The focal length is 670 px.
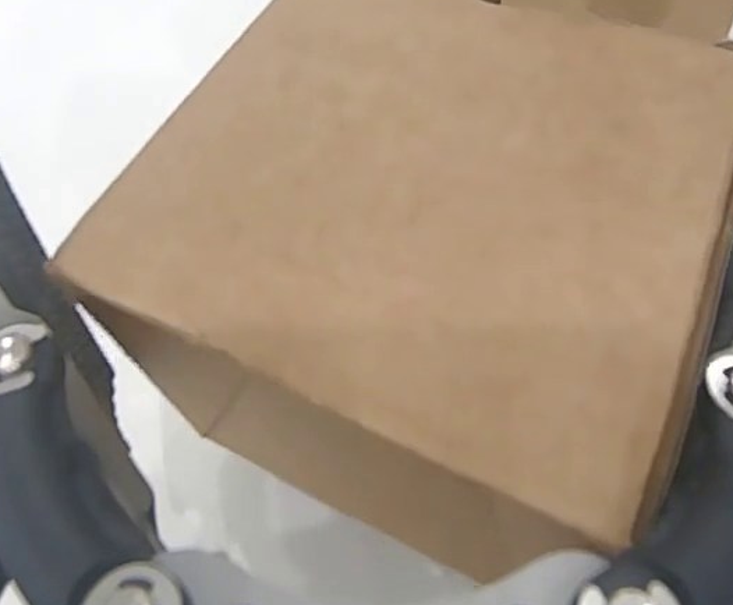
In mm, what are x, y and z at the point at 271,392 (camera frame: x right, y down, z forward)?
(-12, 11, 91)

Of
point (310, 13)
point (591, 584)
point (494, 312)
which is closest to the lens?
point (591, 584)

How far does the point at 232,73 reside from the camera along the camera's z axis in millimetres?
107

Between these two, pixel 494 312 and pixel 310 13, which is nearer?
pixel 494 312

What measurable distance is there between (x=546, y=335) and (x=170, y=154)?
0.06m

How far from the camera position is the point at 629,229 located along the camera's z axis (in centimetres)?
9.1

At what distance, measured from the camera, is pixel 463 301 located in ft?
0.29

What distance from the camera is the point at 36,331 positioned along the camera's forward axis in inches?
3.49

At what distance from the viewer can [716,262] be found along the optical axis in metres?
0.09

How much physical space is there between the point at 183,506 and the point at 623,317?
4.62 inches

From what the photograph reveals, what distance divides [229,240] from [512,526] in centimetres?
5.3

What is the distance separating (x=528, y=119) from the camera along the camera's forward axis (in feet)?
0.32

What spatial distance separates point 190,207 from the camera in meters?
0.10

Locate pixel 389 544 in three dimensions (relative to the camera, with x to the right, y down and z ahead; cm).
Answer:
(0.5, 5.2, 15.7)

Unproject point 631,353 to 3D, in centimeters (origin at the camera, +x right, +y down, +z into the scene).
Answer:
(3.3, 0.6, 8.5)

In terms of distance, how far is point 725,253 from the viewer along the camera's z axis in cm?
9.1

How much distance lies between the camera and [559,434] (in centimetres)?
8.2

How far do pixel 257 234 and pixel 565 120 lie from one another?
49 mm

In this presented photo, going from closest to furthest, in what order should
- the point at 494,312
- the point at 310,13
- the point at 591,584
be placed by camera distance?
the point at 591,584 < the point at 494,312 < the point at 310,13

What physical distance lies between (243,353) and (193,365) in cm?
1.4

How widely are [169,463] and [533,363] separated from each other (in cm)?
11.2

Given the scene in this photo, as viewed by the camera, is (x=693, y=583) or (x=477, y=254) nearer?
(x=693, y=583)

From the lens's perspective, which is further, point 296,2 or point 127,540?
point 296,2
